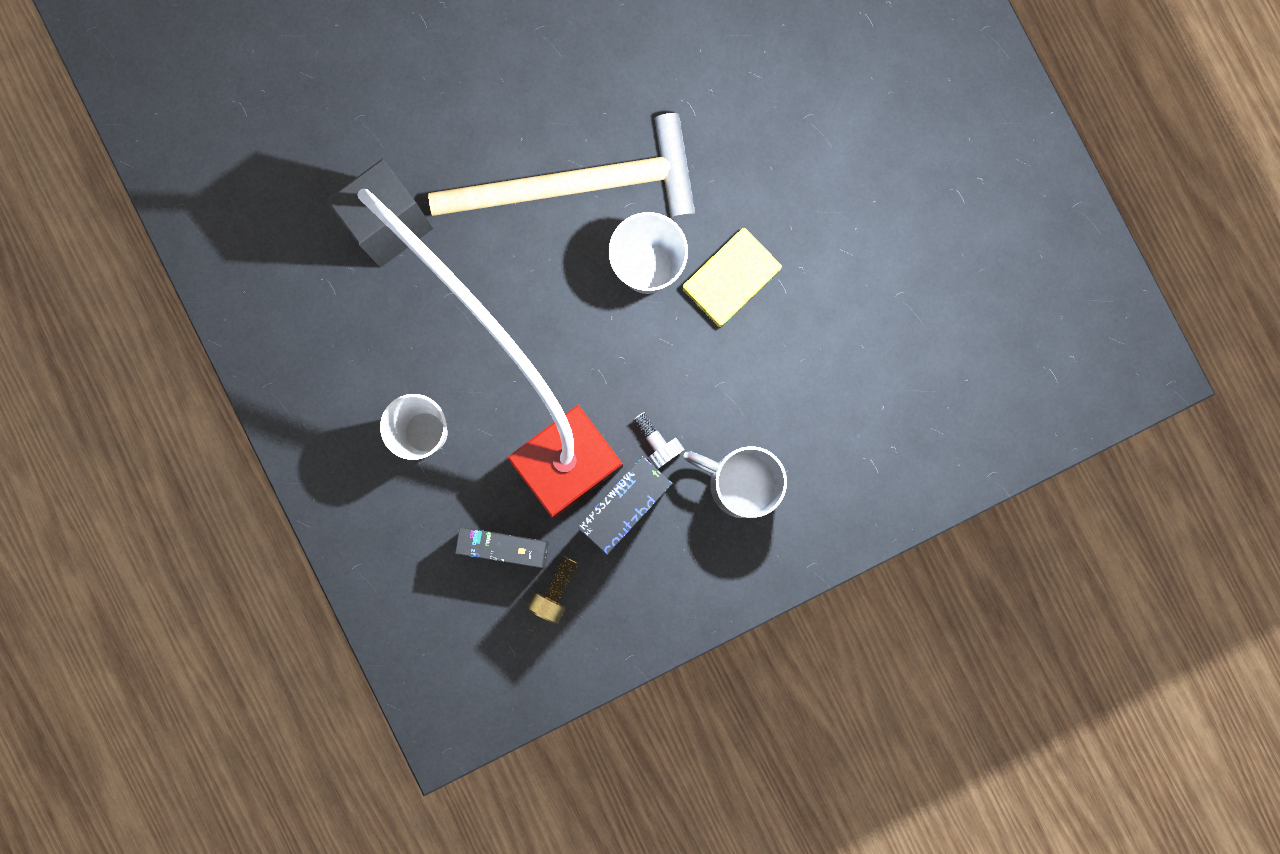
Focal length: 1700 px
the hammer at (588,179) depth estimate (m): 1.82
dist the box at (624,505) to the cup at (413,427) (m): 0.30
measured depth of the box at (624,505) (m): 1.64
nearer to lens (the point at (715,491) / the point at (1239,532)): point at (715,491)
